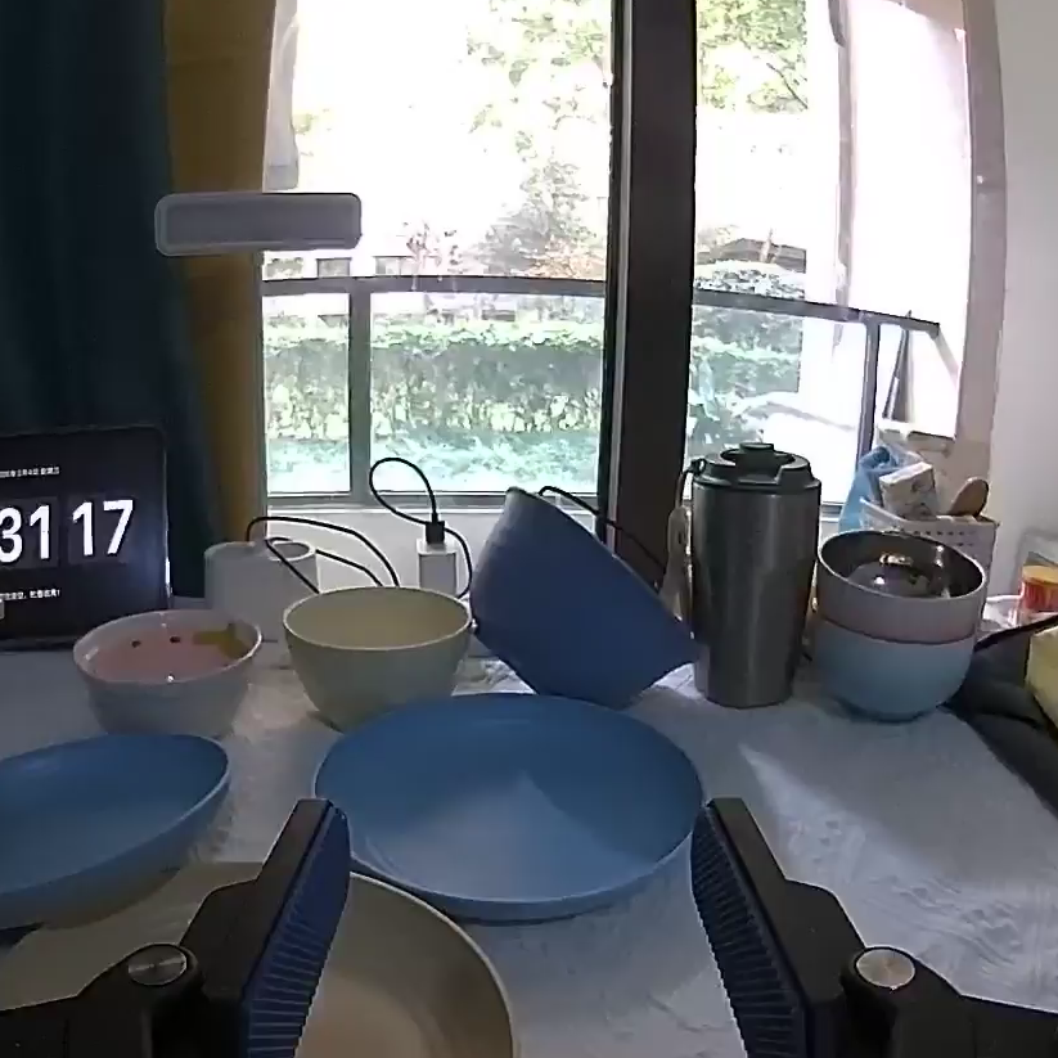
**Question:** I need the image direction: is the blue plate located at (498, 806) up or down from the tablet clock in this shot?
**Answer:** down

**Question:** Would you say the dark blue bowl located at (562, 608) is wider than 30 cm? Yes or no?
**Answer:** no

**Question:** Which horizontal direction in the frame leads the tablet clock to the blue plate located at (498, 806)?
**Answer:** right

**Question:** If the robot picked up the tablet clock, would it need to carry it left or right to reach the dark blue bowl located at (562, 608)?
**Answer:** right

**Question:** With respect to the picture, does the blue plate located at (498, 806) head down or up to reach the dark blue bowl located at (562, 608)?
**Answer:** up

